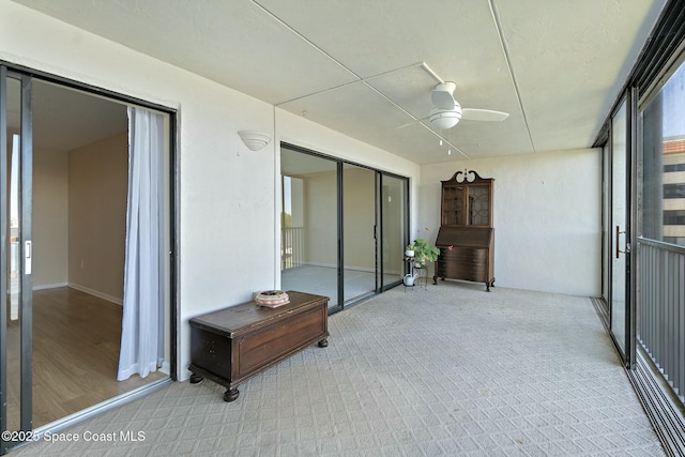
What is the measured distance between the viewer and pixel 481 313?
398cm

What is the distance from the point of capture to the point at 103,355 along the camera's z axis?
8.93ft

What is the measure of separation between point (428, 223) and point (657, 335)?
3.99 meters

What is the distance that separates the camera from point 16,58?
5.27 ft

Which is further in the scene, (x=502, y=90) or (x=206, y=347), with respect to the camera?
(x=502, y=90)

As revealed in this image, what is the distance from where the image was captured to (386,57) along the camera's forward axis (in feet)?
6.95

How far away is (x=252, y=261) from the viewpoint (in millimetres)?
2869

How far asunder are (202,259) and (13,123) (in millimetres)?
1316

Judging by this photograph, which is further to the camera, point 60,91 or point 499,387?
point 60,91

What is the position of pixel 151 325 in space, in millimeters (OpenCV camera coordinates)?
(-1504, 767, 2436)

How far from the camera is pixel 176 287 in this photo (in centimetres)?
234

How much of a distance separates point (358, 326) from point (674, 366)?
2.52m

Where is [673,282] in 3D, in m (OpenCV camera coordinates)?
(2.17, 0.35, 2.03)

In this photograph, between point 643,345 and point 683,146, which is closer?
point 683,146

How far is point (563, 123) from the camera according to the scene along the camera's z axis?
3551 millimetres

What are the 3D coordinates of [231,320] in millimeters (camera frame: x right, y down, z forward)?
(-822, 683, 2295)

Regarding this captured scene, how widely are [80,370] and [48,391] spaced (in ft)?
0.93

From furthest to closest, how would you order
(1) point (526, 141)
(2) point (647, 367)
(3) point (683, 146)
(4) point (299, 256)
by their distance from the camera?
(1) point (526, 141), (4) point (299, 256), (2) point (647, 367), (3) point (683, 146)

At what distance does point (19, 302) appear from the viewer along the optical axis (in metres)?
1.68

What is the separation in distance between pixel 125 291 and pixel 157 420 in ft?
3.21

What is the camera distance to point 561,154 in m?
4.91

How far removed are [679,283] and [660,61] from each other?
1.45 metres

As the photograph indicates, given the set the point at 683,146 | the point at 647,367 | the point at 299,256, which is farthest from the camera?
the point at 299,256
